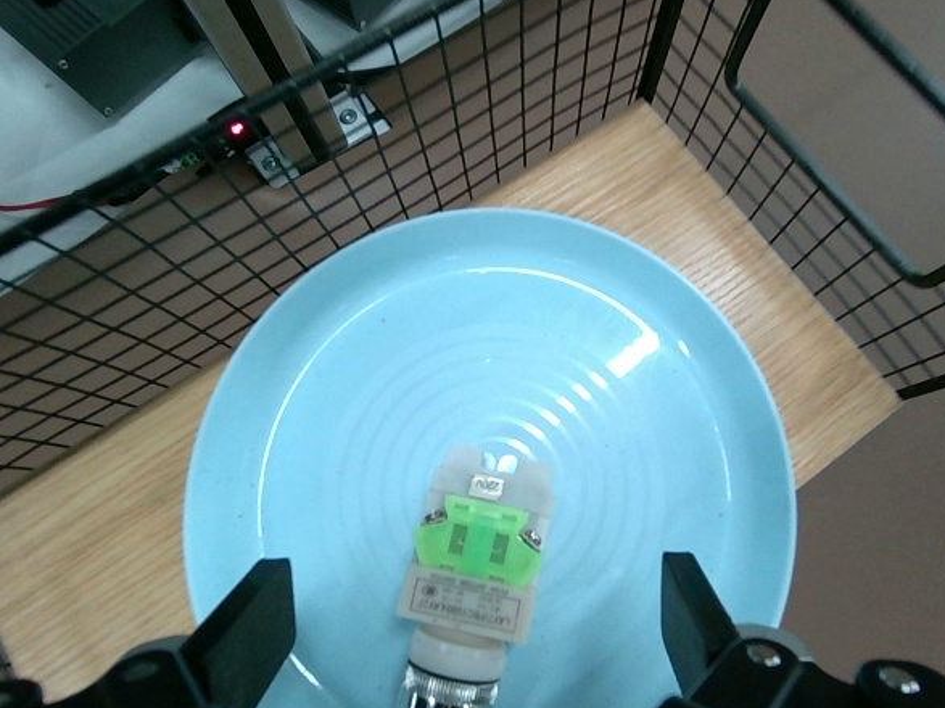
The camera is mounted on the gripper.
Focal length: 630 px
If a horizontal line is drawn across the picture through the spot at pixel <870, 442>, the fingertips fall below it.
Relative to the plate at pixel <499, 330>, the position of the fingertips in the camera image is lower.
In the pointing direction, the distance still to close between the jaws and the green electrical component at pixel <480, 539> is 10 millimeters.
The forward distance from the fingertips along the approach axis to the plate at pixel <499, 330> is 65 millimeters.
